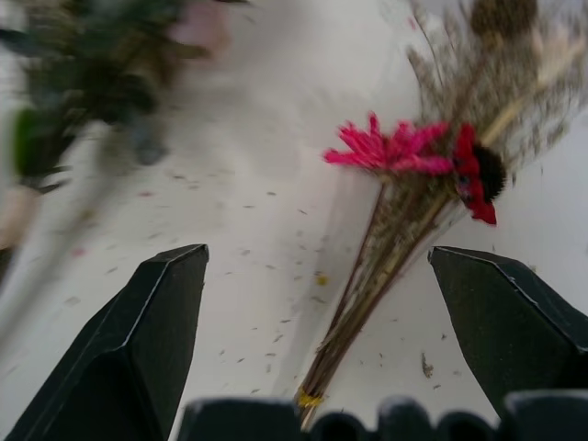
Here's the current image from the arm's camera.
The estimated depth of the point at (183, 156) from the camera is 19 cm.
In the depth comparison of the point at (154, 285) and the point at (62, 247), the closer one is the point at (154, 285).
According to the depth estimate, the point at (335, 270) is 19 cm from the camera.
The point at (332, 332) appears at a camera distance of 19 cm.
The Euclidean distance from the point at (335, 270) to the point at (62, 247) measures 14 cm.
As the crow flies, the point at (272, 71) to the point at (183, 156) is 7 cm.
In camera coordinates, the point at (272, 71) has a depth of 21 cm.
